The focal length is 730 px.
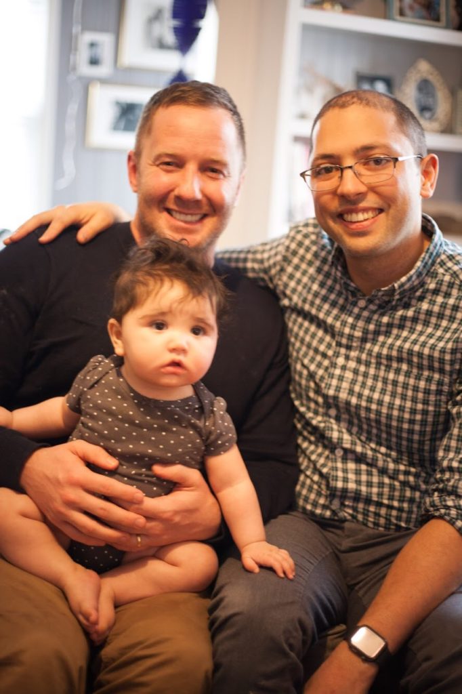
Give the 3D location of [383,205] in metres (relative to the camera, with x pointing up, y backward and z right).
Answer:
(0.34, -1.75, 0.37)

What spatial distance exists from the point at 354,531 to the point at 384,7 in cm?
223

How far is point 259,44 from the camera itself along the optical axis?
2.86 meters

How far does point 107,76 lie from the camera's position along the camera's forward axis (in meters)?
3.35

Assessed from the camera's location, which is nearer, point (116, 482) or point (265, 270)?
point (116, 482)

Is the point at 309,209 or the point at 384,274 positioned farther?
the point at 309,209

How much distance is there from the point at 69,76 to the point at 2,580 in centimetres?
258

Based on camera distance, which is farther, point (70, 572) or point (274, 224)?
point (274, 224)

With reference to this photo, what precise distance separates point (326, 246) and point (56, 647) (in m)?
1.19

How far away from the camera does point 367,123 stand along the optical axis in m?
1.74

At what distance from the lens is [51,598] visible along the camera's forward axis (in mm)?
1428

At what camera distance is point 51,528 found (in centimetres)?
153

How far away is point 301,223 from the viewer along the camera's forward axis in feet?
6.91

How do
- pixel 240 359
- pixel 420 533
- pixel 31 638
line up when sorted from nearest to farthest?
1. pixel 31 638
2. pixel 420 533
3. pixel 240 359

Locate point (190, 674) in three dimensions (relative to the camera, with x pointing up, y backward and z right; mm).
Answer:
(-613, -1360, -76)

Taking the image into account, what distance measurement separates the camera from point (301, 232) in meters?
2.06

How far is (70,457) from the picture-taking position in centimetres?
150

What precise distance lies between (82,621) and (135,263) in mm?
721

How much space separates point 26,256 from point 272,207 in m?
1.33

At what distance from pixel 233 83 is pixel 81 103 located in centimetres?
89

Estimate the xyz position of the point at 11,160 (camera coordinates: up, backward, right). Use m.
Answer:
(0.85, -3.30, -1.00)

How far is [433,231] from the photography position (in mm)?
1847

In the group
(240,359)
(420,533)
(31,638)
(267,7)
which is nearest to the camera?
(31,638)
